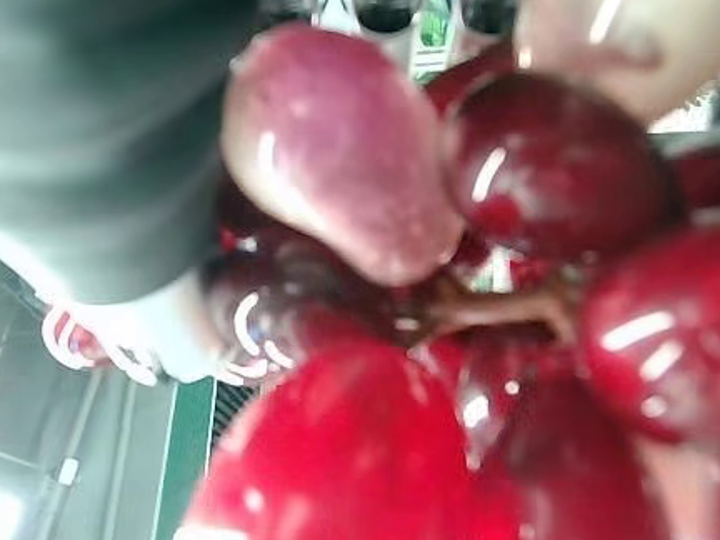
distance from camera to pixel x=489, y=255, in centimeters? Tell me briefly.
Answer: Pixel x=489, y=255 has a depth from the camera of 8.8 cm.
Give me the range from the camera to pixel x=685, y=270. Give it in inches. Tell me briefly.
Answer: Pixel x=685, y=270 lies at roughly 2.2 in from the camera.
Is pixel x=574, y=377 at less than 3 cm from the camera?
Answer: Nope.
